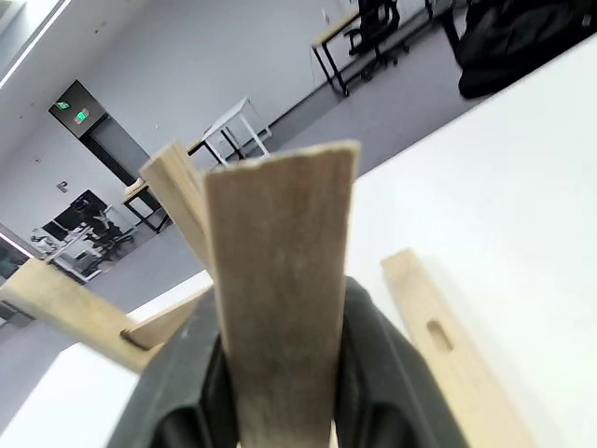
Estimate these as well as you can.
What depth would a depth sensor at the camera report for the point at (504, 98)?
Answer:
The point at (504, 98) sits about 0.413 metres away.
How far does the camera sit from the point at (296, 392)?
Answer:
Around 0.065 metres.
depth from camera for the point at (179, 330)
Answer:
Roughly 0.066 metres from the viewpoint.
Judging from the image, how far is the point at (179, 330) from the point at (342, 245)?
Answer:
I get 0.043 metres.
